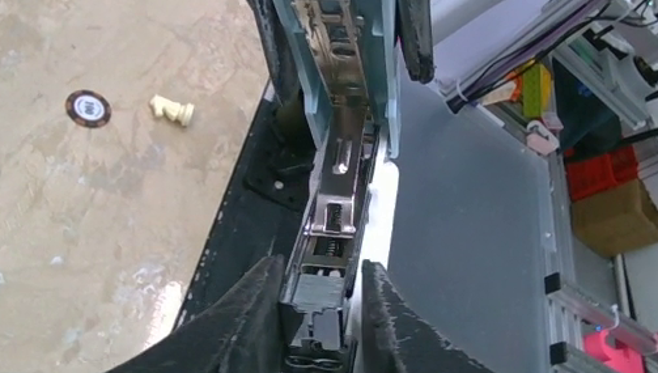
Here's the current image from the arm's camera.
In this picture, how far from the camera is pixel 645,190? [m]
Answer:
2.645 m
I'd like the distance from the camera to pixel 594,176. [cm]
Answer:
274.0 cm
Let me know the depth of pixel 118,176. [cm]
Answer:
51.9 cm
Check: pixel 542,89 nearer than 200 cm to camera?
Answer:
yes
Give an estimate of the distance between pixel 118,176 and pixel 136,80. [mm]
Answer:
115 mm
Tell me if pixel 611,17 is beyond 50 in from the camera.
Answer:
no
